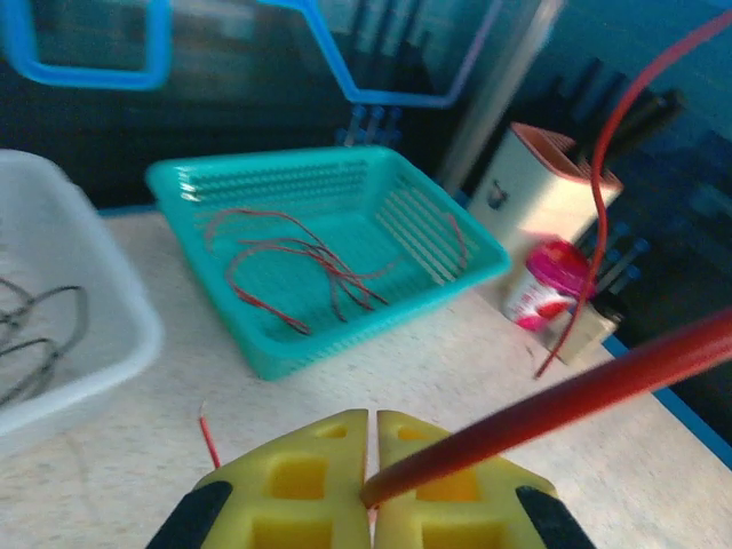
[request] Where in the image can you see the teal basket?
[reply] (287, 356)
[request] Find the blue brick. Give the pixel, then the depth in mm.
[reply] This image doesn't seem to have a blue brick in it.
[request] In this picture, how far from the camera is the white basket?
[reply] 346 millimeters
